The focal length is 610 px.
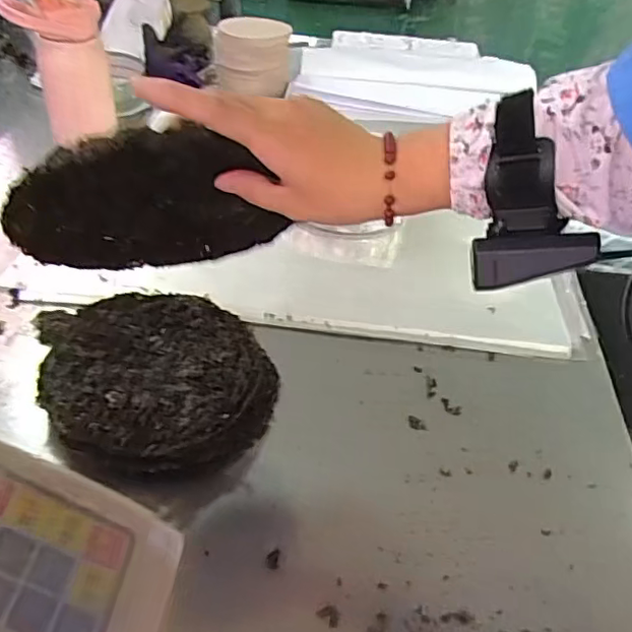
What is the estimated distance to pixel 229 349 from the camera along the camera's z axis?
60.3 centimetres

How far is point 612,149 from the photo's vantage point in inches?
11.62

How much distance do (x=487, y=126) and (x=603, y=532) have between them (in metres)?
0.372

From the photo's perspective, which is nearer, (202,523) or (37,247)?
(37,247)

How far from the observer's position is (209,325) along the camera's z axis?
24.74 inches

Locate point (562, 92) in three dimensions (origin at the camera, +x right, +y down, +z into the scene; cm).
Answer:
(12.7, -11.5, 31.2)

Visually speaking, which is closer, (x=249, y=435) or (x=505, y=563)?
(x=505, y=563)

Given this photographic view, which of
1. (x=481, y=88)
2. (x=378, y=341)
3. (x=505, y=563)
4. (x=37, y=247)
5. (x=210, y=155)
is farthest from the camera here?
(x=481, y=88)

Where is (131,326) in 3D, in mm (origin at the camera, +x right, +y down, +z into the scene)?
(-188, 11, 616)

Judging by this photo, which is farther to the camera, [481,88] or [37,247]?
[481,88]

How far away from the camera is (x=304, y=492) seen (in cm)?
52.5

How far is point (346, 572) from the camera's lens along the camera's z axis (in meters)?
0.473

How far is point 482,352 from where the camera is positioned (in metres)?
0.676

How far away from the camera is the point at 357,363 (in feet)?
2.158

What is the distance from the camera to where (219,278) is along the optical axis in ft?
2.347

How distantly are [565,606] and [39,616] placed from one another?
38.9 cm

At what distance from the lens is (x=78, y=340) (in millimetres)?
602

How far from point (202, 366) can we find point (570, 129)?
0.387 meters

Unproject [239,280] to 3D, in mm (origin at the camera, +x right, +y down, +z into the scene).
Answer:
(-91, -42, 718)

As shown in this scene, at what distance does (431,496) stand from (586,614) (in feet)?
0.472

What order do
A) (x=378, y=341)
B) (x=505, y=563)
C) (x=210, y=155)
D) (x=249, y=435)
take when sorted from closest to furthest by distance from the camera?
(x=210, y=155) → (x=505, y=563) → (x=249, y=435) → (x=378, y=341)

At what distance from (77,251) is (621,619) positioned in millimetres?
493
